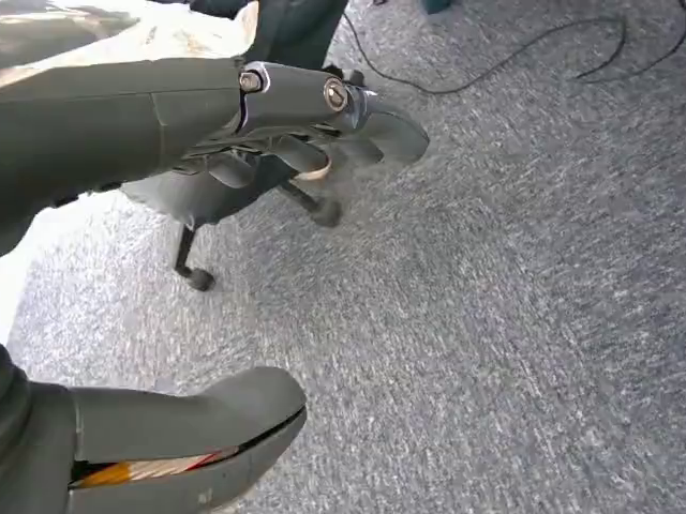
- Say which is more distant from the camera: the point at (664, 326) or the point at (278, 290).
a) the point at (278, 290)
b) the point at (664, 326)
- a) the point at (278, 290)
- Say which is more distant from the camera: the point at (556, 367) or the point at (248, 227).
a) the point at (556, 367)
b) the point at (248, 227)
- b) the point at (248, 227)
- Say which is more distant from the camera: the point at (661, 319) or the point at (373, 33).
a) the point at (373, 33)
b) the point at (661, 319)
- a) the point at (373, 33)
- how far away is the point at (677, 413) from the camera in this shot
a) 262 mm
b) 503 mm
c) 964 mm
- b) 503 mm
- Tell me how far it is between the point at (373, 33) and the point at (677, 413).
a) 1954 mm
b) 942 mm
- b) 942 mm
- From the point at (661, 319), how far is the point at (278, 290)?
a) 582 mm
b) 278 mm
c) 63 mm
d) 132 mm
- a) 582 mm
